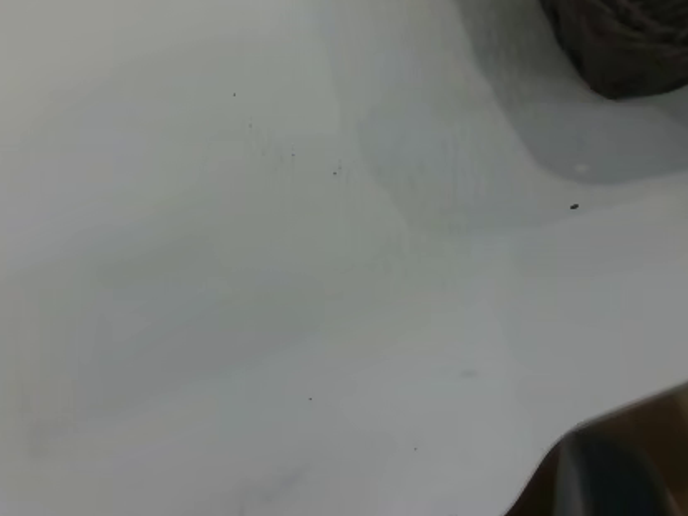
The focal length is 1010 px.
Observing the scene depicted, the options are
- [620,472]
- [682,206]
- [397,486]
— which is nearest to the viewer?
[620,472]

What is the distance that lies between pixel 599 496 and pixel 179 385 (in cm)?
33.7

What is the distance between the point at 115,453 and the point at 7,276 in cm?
9.4

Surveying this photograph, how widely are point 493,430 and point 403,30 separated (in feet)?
0.636

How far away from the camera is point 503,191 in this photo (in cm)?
45.8

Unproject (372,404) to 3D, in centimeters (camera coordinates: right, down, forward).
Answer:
(1.2, 6.2, 42.5)

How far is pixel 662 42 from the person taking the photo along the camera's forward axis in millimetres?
374

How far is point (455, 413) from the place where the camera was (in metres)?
0.424

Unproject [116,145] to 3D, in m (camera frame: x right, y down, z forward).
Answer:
(-0.104, -0.052, 0.465)

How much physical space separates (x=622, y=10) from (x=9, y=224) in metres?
0.273

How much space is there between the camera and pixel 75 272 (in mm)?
445

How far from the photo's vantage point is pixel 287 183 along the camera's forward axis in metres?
0.459

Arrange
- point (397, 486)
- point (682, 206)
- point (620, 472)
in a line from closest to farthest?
point (620, 472) → point (397, 486) → point (682, 206)

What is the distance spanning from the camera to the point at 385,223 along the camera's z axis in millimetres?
453

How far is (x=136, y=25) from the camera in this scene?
486 millimetres

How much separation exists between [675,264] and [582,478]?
35.5 centimetres

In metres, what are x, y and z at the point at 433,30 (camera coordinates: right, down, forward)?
(0.042, -0.108, 0.485)

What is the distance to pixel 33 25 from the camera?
19.14 inches

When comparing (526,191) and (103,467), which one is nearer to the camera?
(103,467)

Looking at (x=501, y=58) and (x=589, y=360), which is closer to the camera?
(x=589, y=360)

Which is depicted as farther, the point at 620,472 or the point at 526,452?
the point at 526,452

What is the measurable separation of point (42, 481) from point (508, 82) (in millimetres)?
272

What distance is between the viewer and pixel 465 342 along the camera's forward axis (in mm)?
434
